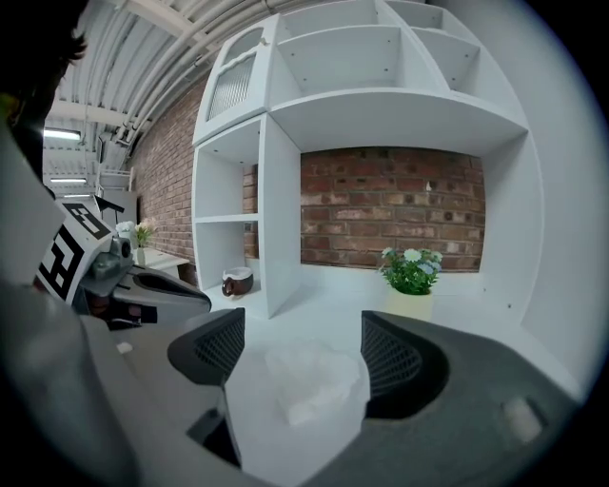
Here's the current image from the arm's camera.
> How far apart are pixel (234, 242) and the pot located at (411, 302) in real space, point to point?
approx. 622 mm
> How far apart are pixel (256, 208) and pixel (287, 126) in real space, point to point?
approx. 413 mm
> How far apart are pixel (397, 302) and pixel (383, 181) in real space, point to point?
approx. 425 mm
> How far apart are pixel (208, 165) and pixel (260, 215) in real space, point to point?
approx. 326 mm
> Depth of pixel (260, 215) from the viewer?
approx. 300 mm
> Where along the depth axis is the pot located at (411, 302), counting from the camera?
approx. 276 mm
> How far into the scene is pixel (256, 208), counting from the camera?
approx. 668 mm
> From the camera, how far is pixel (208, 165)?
approx. 408 mm
